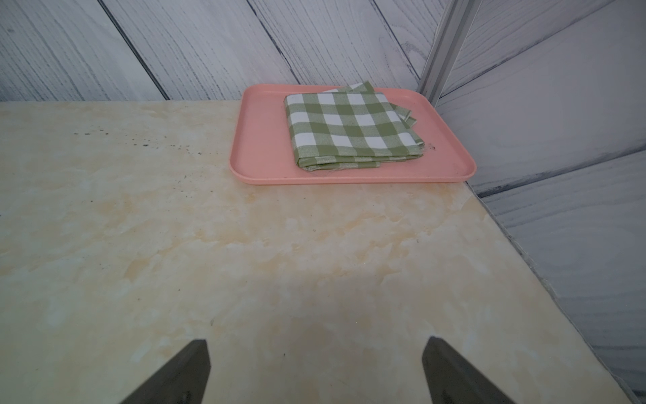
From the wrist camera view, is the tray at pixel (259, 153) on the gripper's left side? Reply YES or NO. YES
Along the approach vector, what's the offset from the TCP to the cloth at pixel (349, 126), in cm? 24.9
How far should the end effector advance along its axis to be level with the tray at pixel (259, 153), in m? 0.218
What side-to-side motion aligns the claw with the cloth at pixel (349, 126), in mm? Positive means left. -37
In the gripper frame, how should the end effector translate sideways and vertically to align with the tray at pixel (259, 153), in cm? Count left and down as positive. 7.6, -2.6
